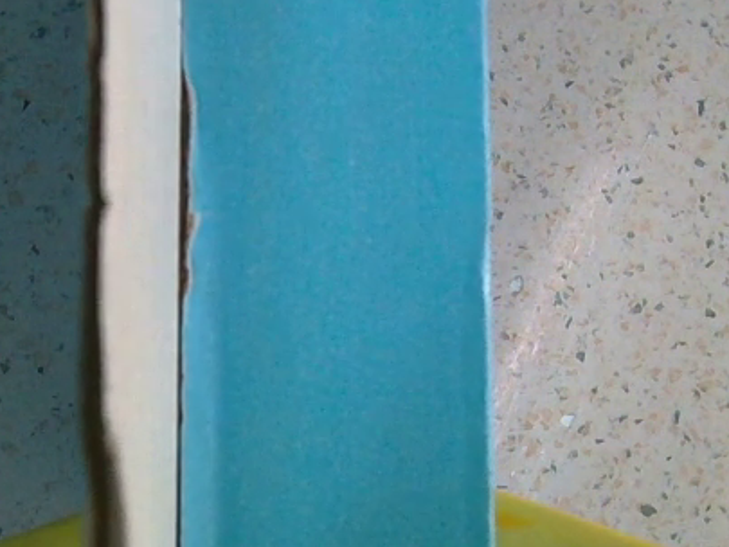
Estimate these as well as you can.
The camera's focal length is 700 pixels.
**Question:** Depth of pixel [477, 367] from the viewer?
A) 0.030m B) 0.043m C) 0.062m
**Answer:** C

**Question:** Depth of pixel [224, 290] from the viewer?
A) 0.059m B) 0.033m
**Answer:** A

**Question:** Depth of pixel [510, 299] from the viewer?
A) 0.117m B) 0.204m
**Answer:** B

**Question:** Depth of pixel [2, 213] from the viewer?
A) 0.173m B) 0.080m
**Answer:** A

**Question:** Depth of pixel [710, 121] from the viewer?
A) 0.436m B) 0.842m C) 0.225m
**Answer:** C

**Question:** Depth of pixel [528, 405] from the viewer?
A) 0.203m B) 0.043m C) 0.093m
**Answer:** A

